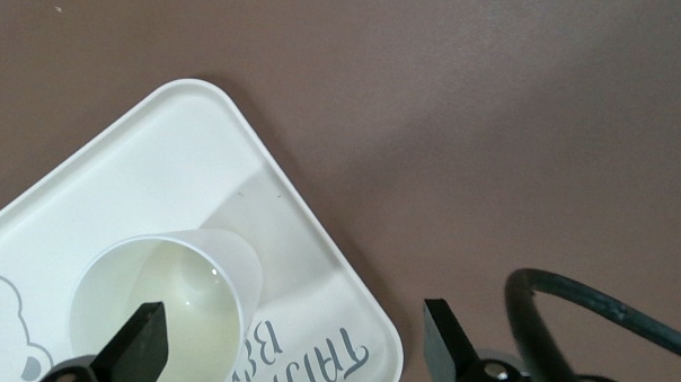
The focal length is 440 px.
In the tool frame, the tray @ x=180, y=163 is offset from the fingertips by 2.9 inches to the left, 1.5 inches up and 4.2 inches forward.
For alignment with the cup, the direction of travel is left.
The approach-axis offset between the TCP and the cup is 3.6 inches.
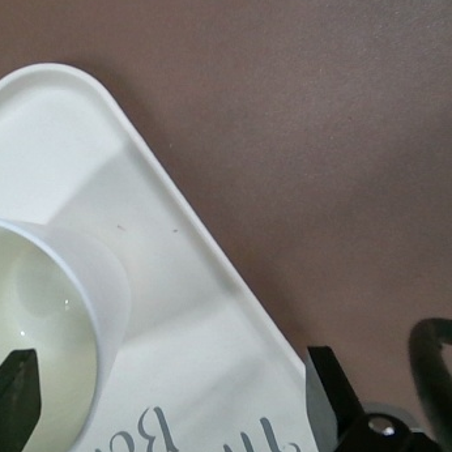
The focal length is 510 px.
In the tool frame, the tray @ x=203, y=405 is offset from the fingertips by 0.4 inches to the right, 1.6 inches down and 1.7 inches forward.
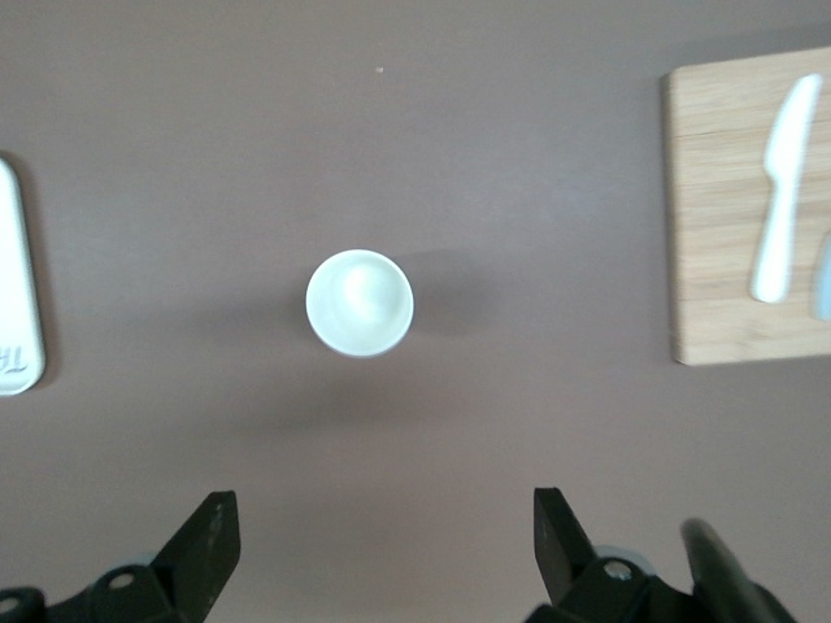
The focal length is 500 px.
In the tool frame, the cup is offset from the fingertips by 1.5 inches to the left, 1.8 inches up and 10.6 inches forward.
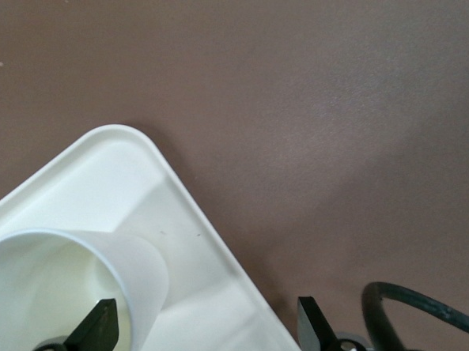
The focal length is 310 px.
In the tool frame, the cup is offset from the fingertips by 3.5 inches to the left, 0.5 inches up and 0.0 inches forward.
